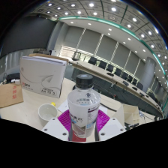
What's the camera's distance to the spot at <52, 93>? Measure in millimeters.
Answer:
362 mm
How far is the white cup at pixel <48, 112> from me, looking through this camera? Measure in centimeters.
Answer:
24.0 cm
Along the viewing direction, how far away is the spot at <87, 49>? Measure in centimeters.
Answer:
448.3 cm
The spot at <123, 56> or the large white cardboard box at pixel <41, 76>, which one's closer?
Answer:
the large white cardboard box at pixel <41, 76>
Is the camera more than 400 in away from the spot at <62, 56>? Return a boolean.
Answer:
false
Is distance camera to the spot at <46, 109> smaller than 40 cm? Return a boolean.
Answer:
true
